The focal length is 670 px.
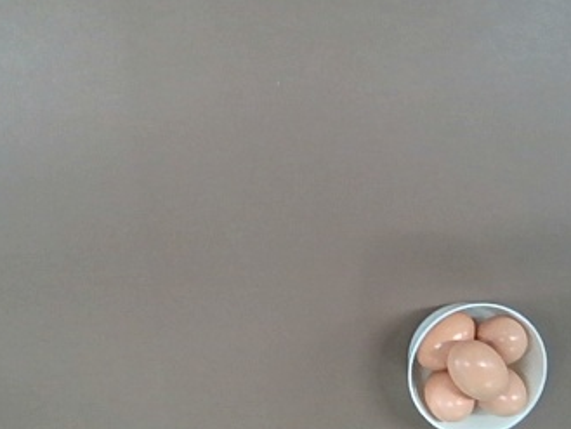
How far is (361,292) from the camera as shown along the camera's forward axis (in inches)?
23.56

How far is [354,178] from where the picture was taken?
584mm

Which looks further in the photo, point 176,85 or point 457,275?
point 457,275

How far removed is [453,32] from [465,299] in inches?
9.18

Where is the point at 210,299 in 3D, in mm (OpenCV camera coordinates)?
(-66, 75, 590)

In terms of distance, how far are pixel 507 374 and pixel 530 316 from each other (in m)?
0.077

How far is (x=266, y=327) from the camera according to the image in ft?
1.958

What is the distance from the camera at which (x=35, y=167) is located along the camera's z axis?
0.564 metres

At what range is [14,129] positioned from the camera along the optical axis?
0.559 metres

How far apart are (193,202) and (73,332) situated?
0.158 metres

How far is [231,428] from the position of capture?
0.607 metres

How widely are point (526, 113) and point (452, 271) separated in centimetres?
15.1

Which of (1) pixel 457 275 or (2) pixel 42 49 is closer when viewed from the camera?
(2) pixel 42 49

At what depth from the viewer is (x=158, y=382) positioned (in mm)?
597

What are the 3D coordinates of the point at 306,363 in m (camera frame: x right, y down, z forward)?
(0.018, 0.135, 0.604)

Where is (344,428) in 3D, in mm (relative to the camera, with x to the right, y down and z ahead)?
(54, 196, 614)

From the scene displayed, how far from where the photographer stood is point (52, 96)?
1.828 ft

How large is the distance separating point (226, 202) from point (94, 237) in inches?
4.65

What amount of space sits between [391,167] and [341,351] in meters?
0.170

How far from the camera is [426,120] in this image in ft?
1.909
